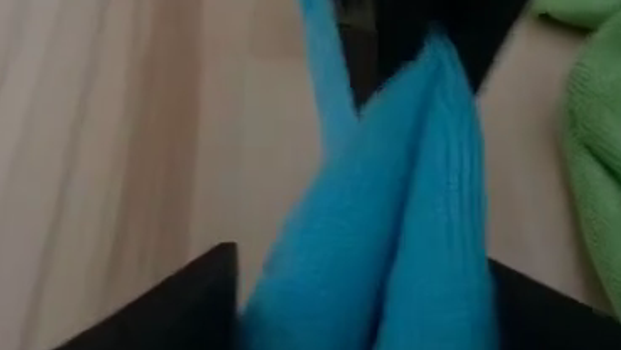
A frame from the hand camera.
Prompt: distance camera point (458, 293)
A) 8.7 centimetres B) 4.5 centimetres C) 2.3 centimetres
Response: A

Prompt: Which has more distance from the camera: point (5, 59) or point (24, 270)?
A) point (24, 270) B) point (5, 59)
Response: B

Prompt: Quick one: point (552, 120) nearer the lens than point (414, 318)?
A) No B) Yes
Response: A

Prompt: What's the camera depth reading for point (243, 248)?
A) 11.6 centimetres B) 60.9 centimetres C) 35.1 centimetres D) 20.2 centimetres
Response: D

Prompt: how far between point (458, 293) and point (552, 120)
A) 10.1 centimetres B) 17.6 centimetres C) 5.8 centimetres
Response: B

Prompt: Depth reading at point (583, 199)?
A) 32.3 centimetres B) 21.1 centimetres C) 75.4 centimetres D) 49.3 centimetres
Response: B

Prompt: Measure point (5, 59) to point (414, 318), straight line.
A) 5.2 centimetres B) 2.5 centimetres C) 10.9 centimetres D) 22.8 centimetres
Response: D

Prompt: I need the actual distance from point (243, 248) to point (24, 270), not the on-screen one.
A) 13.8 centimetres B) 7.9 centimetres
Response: B

